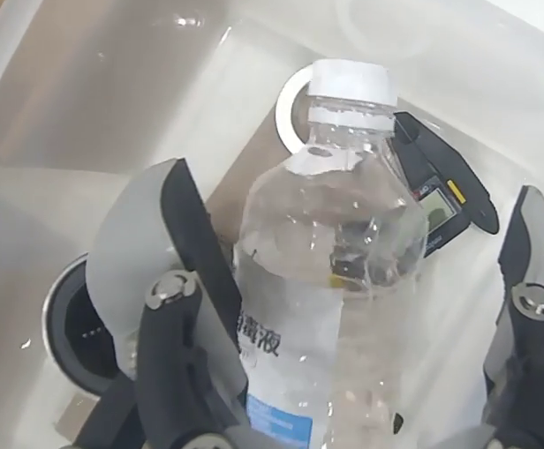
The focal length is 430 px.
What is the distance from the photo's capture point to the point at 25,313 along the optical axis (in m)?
0.210

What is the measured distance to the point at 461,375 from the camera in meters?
0.197

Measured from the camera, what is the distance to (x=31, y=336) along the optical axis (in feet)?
0.763

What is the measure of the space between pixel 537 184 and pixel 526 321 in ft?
0.439

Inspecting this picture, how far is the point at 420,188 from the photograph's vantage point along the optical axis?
0.182m

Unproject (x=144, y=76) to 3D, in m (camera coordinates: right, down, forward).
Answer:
(-0.053, -0.062, 0.185)

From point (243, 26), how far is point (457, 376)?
7.95 inches

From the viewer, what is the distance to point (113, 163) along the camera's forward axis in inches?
8.08

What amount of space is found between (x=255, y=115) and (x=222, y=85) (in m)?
0.023

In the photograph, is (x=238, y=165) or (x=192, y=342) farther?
(x=238, y=165)

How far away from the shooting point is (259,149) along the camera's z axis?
21.0cm

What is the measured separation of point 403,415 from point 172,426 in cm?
16.3

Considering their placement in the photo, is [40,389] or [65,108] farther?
[40,389]

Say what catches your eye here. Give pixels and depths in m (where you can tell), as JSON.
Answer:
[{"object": "clear bottle", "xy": [326, 232]}, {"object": "small screen", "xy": [444, 206], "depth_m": 0.180}, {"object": "metal ring", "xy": [286, 117]}]

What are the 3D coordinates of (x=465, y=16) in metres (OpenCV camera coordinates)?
(0.051, -0.056, 0.102)

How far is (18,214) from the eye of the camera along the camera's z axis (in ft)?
0.536

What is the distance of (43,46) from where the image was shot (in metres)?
0.132

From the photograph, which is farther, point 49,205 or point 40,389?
point 40,389
